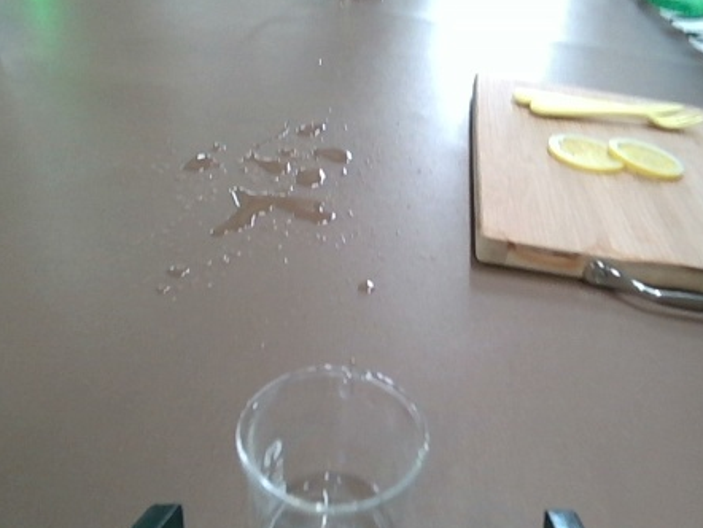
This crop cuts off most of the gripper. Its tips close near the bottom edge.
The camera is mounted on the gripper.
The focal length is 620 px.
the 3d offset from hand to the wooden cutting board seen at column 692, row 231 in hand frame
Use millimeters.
185 millimeters right / 76 millimeters up / 218 millimeters forward

